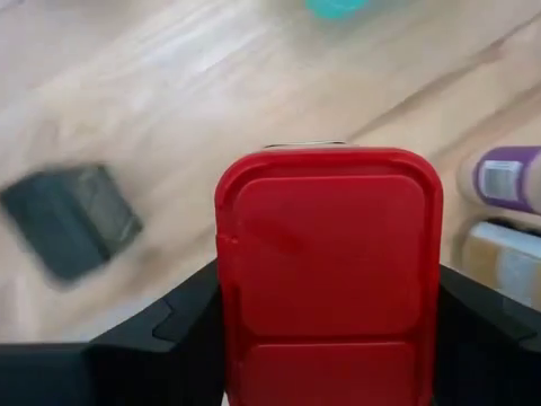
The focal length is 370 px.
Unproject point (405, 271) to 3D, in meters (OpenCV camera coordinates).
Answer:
(0.028, 0.014, 0.076)

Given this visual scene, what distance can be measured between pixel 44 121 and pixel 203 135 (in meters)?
0.105

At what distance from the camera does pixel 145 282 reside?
0.889 ft

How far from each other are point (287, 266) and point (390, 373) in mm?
34

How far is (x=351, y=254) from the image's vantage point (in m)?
0.076

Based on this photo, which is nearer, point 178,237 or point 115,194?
point 115,194

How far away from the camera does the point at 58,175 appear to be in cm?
17.7

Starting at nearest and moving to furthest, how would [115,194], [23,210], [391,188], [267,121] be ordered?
[391,188] < [23,210] < [115,194] < [267,121]

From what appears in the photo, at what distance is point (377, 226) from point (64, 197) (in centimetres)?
16.0

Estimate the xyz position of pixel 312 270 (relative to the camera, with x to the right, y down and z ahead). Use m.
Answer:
(0.009, 0.014, 0.077)

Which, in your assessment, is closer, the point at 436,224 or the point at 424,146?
the point at 436,224

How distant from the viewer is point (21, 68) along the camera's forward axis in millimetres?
240

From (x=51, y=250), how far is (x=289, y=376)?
15.2cm

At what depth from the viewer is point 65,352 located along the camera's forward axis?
3.6cm

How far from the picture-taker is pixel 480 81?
0.282 metres

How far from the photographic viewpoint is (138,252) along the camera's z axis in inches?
10.52

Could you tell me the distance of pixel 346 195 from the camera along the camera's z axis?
0.074 metres

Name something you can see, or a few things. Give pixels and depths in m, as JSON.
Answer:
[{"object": "red square box", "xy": [329, 281], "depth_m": 0.077}]
